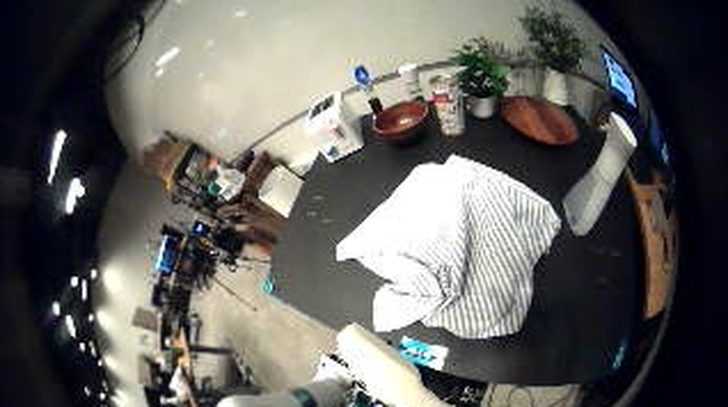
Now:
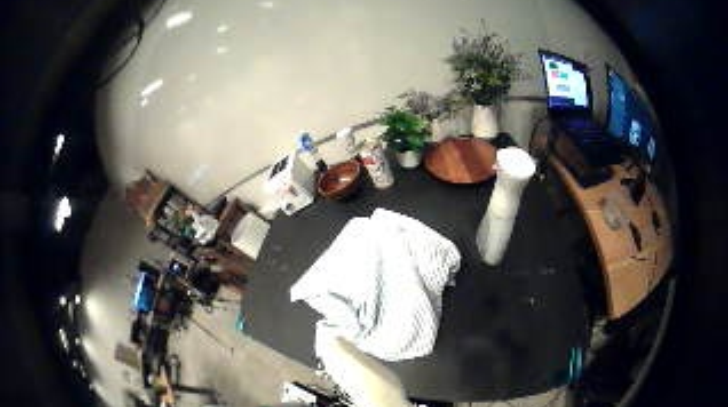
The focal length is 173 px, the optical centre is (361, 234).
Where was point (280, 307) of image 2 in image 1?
[322, 267]
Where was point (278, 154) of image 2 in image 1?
[314, 100]
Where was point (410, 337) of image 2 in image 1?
[500, 310]
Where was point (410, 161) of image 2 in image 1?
[486, 111]
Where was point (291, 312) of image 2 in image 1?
[339, 273]
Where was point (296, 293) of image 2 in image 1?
[345, 251]
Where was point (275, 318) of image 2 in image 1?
[315, 280]
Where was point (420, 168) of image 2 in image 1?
[496, 119]
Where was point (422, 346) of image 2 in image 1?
[512, 322]
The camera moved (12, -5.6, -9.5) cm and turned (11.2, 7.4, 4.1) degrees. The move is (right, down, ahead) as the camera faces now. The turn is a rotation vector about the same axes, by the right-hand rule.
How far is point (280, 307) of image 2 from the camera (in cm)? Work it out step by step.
Same point in image 1: (322, 267)
Lens distortion: too large to triangulate
Estimated depth ≈ 54.4 cm
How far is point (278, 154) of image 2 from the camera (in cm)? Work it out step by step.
Same point in image 1: (314, 100)
Lens distortion: too large to triangulate
Estimated depth ≈ 95.5 cm
